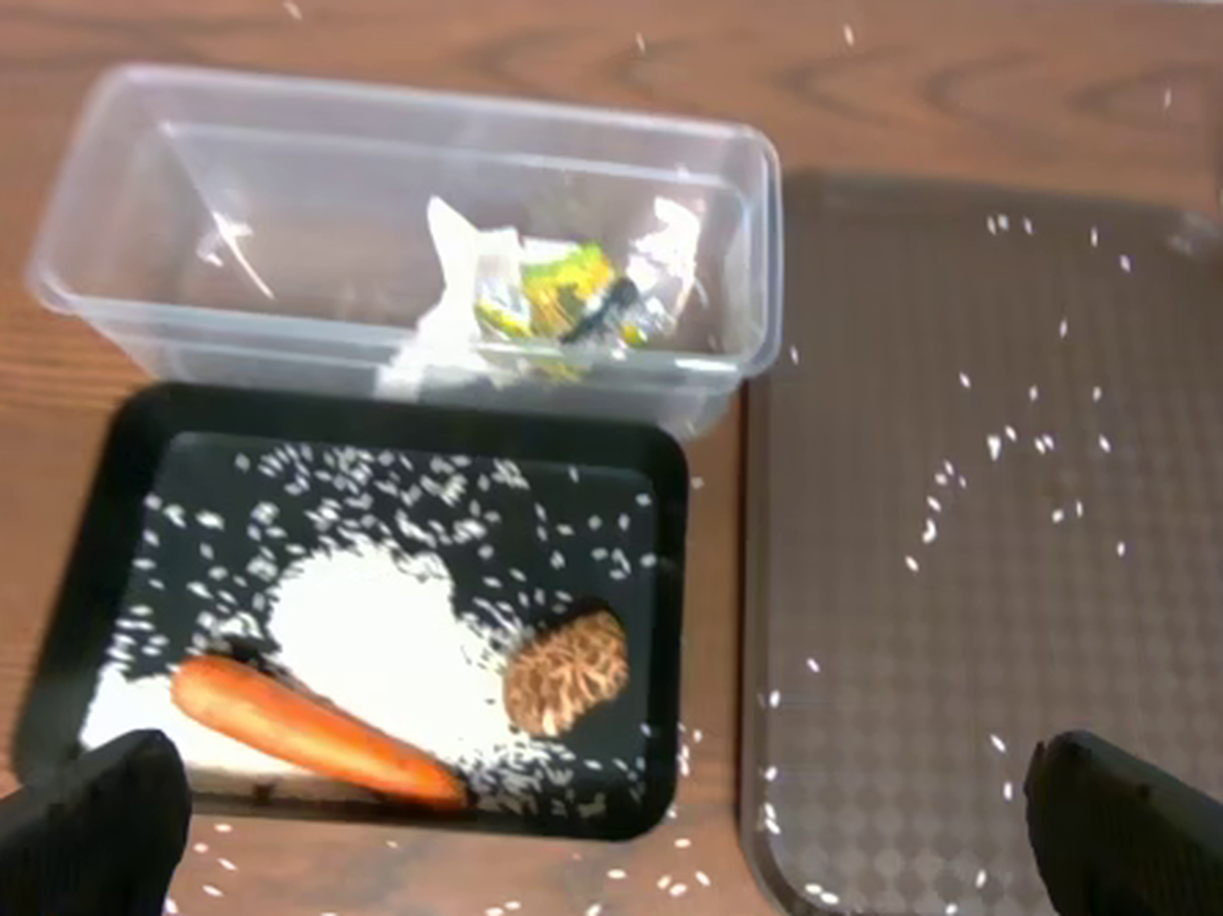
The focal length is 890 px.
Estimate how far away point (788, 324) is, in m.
0.494
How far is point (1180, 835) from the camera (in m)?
0.073
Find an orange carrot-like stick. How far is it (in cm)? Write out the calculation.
Position in the image: (234, 697)
Opposite edges: (178, 672), (459, 808)
Size in the image = sqrt((459 - 178)**2 + (808 - 672)**2) = 312 px
True size ~ 13.4 cm
Distance from the camera = focal length * true size / size in the image = 890 * 13.4 / 312 = 38.2 cm
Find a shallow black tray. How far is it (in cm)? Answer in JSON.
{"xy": [593, 464], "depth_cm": 45.5}
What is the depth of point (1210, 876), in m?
0.069
